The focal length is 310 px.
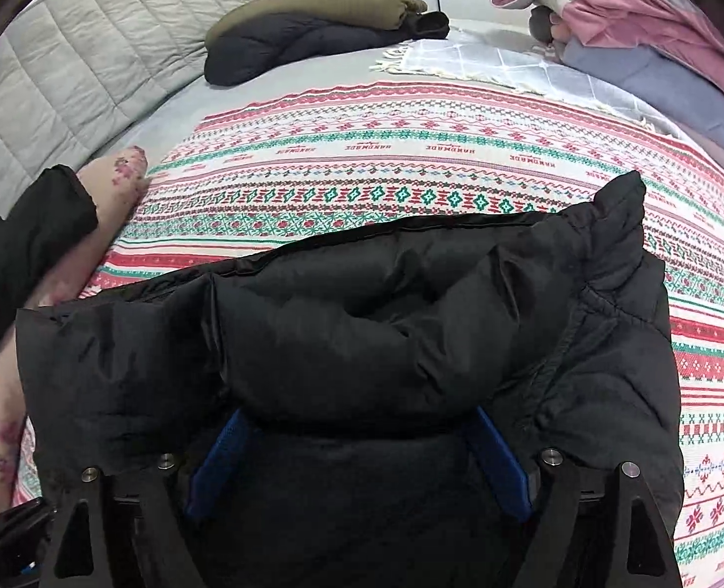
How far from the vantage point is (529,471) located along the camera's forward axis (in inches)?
2.42

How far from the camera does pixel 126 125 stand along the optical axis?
533 millimetres

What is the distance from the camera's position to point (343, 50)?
488 mm

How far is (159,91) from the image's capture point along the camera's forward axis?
572 mm

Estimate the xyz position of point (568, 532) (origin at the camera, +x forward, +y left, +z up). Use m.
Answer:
(0.038, -0.044, -0.049)

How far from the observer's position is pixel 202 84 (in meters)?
0.606

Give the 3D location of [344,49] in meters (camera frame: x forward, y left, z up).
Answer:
(0.487, 0.034, 0.511)

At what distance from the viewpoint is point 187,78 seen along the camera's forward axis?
0.615 meters

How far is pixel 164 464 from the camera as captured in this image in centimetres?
6.2

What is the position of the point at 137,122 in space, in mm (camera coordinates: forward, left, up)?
(561, 600, 477)

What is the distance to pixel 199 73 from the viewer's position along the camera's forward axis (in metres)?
0.635

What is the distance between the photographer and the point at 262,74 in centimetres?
51.4
